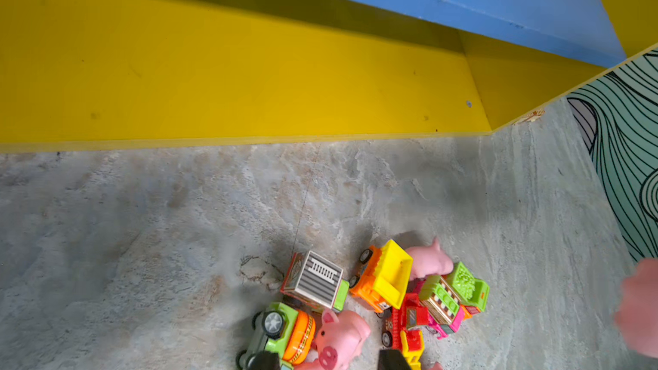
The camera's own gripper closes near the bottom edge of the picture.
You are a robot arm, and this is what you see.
the pink pig at 344,332 approach-axis distance ahead of gripper:
3 inches
